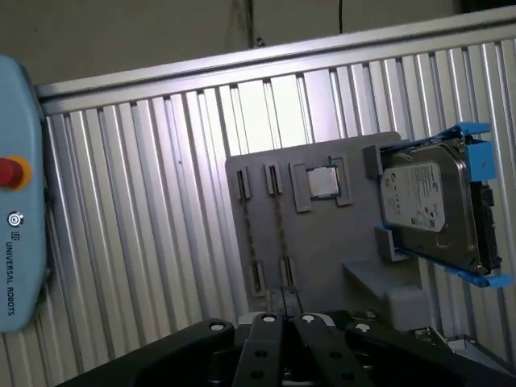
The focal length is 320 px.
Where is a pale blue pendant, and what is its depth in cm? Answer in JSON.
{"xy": [16, 243], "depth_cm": 33.5}
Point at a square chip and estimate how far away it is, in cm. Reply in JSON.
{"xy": [324, 184], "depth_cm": 35.9}
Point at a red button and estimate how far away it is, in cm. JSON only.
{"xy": [10, 171], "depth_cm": 31.5}
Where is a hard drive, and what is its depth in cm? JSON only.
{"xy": [427, 202], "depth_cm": 27.0}
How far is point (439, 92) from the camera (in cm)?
37.5
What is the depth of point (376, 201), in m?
0.368
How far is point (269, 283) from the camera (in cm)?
36.9
